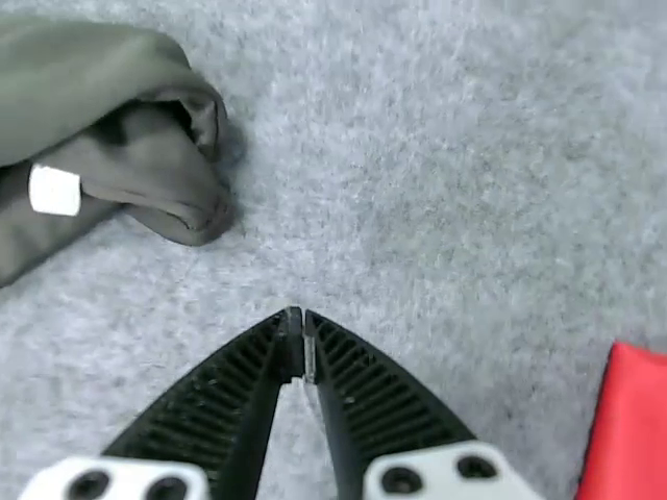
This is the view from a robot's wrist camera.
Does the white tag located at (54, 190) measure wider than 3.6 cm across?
No.
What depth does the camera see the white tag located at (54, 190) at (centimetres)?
14.0 cm.
